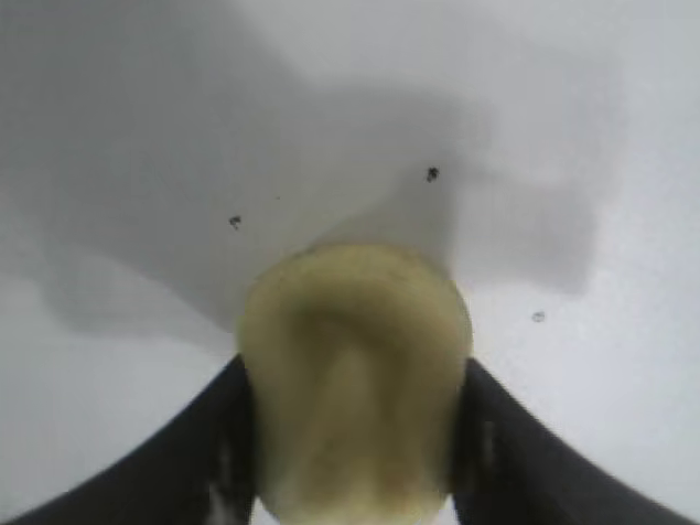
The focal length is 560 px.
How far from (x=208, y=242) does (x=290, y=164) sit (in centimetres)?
2.6

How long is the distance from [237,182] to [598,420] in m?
0.102

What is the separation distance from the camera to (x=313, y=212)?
4.92 inches

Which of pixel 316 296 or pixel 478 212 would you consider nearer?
pixel 316 296

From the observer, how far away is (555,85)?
11.5 centimetres

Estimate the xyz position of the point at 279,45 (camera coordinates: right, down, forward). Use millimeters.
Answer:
(-14, -44, 116)

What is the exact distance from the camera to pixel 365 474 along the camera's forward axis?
94 millimetres

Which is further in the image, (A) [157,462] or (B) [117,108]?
(B) [117,108]

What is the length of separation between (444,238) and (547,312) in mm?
30

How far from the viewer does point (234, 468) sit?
0.091 meters

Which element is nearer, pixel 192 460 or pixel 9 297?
pixel 192 460

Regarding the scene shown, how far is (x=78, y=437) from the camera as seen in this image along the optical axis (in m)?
0.149

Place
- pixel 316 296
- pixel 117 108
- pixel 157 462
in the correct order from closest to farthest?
pixel 157 462, pixel 316 296, pixel 117 108

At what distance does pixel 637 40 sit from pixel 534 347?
6.9 centimetres

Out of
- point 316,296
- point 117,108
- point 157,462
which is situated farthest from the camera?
point 117,108

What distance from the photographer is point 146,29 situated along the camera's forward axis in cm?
11.7

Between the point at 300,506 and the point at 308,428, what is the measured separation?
0.013 m

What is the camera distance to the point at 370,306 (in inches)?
3.88

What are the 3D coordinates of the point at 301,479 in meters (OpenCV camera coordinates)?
(-0.008, 0.036, 0.095)

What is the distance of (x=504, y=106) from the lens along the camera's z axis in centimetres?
11.7

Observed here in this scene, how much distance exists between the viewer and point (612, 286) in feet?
0.419

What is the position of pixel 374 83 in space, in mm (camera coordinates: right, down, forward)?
(5, -37, 117)

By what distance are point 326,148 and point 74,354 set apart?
0.081 meters
